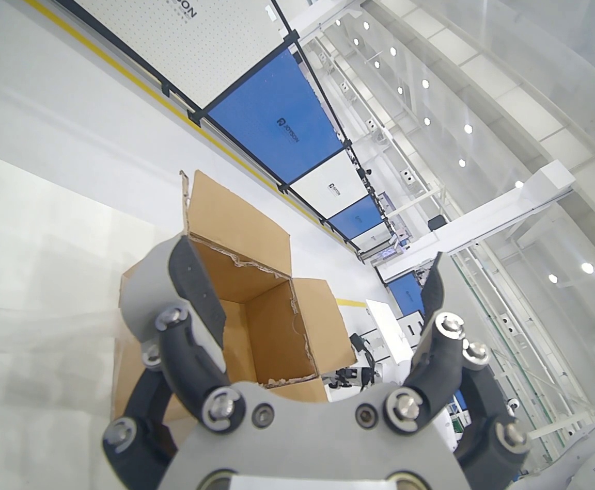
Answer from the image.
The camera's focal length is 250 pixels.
Query: Depth check: which is nearer the camera, the point at (485,10) or the point at (280,226)?
Result: point at (280,226)
Query: Camera distance of the point at (385,187)? Use metres. Just the number.
Result: 6.55
Query: What depth does the camera see the point at (379,120) at? Use metres. Just the number.
Result: 6.60
Query: what depth is the point at (221,225) at
Use metres. Just the number.
Result: 0.46
Query: Tell me the distance from the viewpoint to the point at (413,103). Use metres. Just the number.
Result: 6.24
Query: the depth at the point at (183,397)? Use metres. Just the number.
Result: 0.07
